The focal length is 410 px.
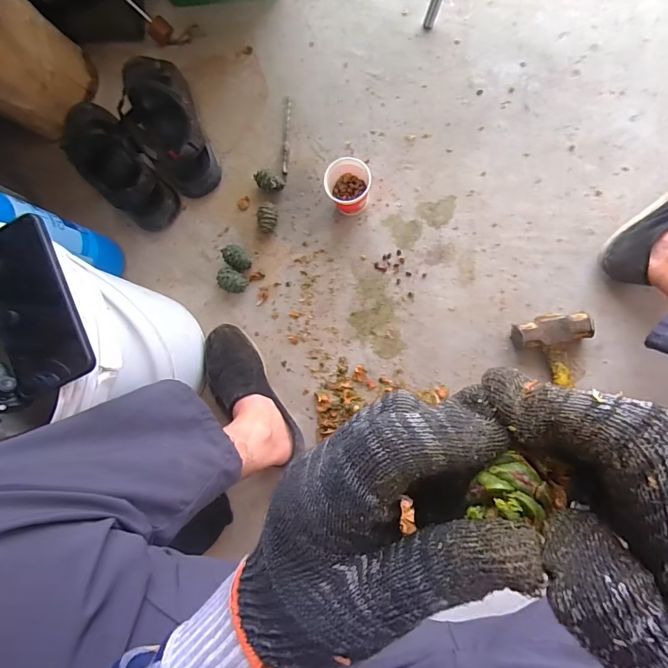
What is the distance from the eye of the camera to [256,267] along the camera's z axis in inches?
28.39

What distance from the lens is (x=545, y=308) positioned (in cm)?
66.9

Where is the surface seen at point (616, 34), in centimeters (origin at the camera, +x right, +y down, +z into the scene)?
(46.9, -49.7, 68.7)

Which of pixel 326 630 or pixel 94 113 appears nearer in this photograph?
pixel 326 630

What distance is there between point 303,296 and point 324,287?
0.132ft

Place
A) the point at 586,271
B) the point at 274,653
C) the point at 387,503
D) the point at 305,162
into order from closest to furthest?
1. the point at 387,503
2. the point at 274,653
3. the point at 586,271
4. the point at 305,162

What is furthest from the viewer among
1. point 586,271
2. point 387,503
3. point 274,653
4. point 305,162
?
point 305,162

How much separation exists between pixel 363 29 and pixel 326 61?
8.9 centimetres

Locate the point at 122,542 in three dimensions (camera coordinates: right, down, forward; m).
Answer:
(-0.156, 0.154, 0.305)

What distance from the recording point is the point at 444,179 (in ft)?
2.32

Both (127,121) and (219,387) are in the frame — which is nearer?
(219,387)

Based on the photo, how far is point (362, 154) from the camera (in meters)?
0.72

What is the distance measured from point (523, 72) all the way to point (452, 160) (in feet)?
0.62

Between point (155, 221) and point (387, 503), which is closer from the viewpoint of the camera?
point (387, 503)

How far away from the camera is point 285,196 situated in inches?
28.92

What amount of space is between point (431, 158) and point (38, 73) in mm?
673

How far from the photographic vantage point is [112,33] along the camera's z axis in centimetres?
76.4

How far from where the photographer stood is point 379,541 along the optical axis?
0.524 ft

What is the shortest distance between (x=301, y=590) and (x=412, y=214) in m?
0.64

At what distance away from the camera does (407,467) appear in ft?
0.48

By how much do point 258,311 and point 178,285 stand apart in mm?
159

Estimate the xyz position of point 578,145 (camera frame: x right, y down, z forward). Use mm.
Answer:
(401, -309, 680)

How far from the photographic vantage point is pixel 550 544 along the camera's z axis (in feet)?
0.46
